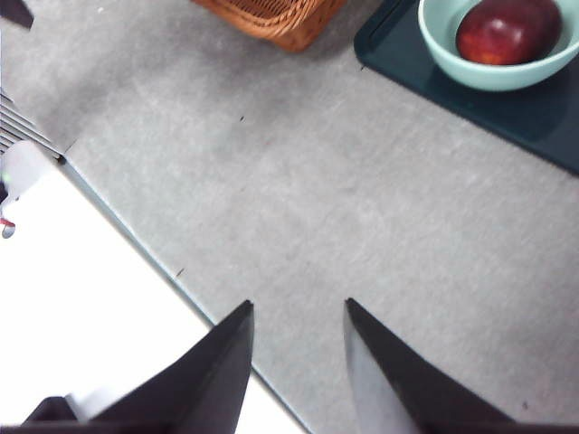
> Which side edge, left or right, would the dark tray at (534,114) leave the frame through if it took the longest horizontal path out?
left
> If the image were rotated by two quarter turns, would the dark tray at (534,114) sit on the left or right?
left
